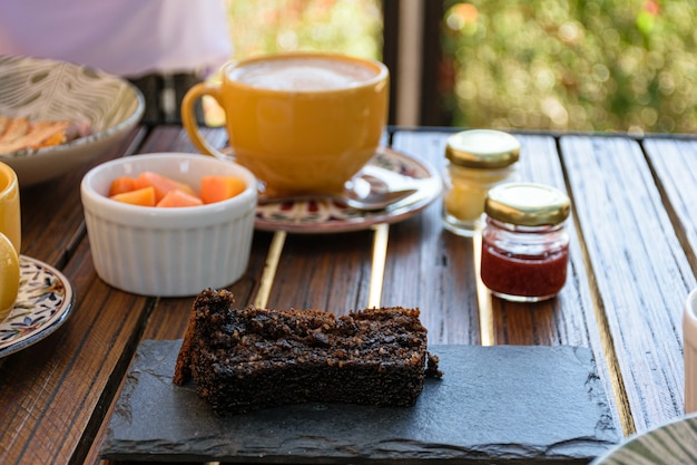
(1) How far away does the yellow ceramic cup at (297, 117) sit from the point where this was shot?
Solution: Seen from the camera, the yellow ceramic cup at (297, 117) lies at a depth of 86.7cm.
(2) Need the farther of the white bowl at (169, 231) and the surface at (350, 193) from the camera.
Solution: In this photo, of the white bowl at (169, 231) and the surface at (350, 193), the more distant one is the surface at (350, 193).
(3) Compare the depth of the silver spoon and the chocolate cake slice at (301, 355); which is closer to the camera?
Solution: The nearer to the camera, of the silver spoon and the chocolate cake slice at (301, 355), is the chocolate cake slice.
